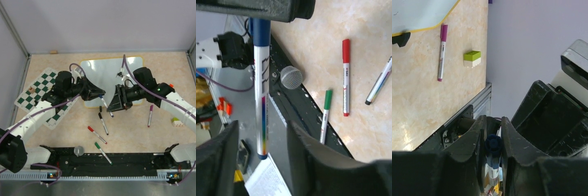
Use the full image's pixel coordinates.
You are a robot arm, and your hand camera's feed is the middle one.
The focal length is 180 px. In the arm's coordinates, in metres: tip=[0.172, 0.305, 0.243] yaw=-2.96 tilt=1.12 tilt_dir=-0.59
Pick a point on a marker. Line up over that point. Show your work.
Marker: pixel (261, 81)
Spot straight below the gripper: (385, 96)
Gap right in the picture ≈ 0.018 m, ignoring height (the point only appears left of the landing spot because of the viewpoint)
Gap up in the picture ≈ 0.036 m
Picture right, in the arm's axes = (cos(yaw), sin(yaw)) = (cos(-2.96), sin(-2.96)) = (-0.984, -0.181)
Picture up, in the arm's axes = (-sin(yaw), cos(yaw)) = (0.181, -0.984)
Move = gap right * picture right + gap up * picture up = 0.018 * (-0.984, -0.181) + 0.036 * (0.181, -0.984) = (-0.011, -0.039) m
Target = tip + move = (0.172, 0.305) + (-0.011, -0.039) = (0.161, 0.266) m
Length of the move = sqrt((-0.011)^2 + (-0.039)^2) = 0.041 m
Lined up to begin with (within 0.02 m)? 0.041 >= 0.02, so no
